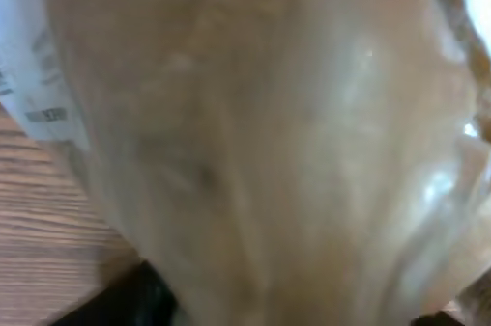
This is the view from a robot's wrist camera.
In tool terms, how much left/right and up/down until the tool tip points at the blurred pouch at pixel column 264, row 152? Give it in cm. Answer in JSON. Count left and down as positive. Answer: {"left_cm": -0.1, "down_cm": -2.2}
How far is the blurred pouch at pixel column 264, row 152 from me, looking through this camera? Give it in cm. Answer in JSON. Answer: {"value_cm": 11.5}
